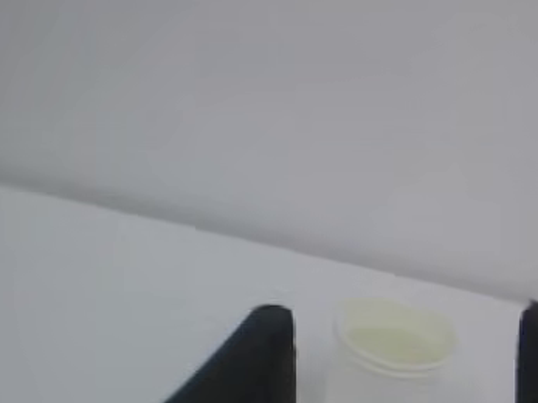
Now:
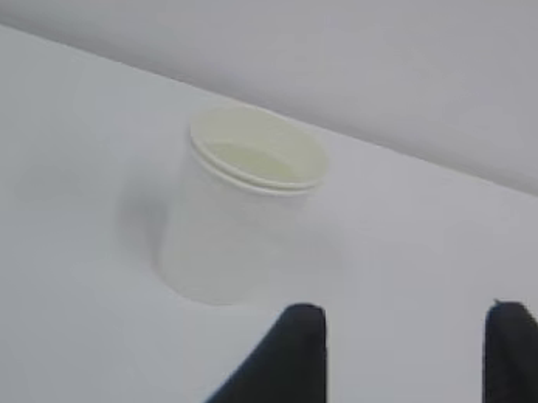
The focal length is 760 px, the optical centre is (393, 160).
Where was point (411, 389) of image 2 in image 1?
out of view
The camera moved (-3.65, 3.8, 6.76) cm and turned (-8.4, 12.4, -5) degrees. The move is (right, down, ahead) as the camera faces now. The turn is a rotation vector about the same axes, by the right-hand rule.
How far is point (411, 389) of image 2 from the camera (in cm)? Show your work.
In image 1: out of view, so can't triangulate
Depth by eye ≈ 41.0 cm
